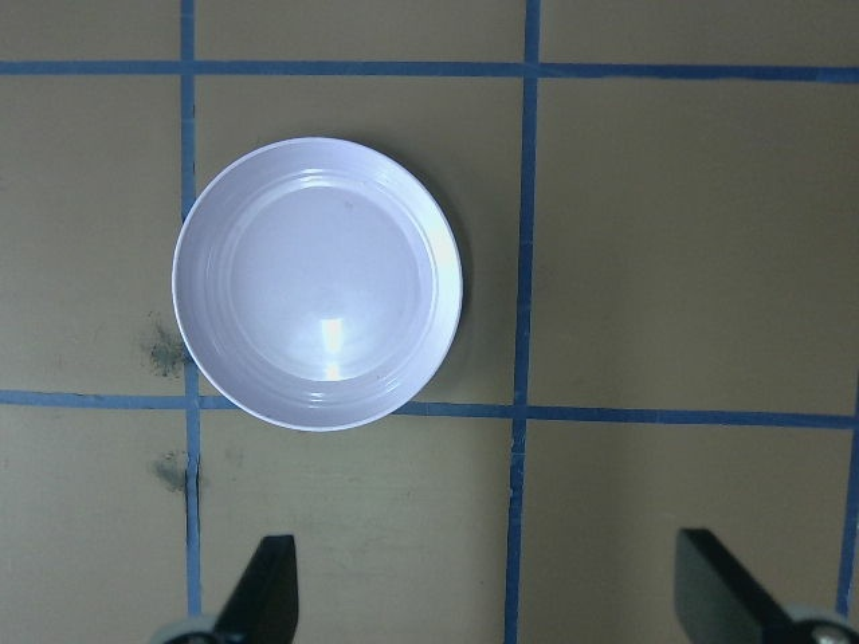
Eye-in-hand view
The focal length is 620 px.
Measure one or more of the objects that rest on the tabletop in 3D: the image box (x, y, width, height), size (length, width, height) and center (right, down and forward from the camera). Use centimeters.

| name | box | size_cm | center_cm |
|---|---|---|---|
| white plate | [172, 138, 290, 293] | [19.5, 19.3, 2.2] | [-7.7, -2.5, 43.8] |

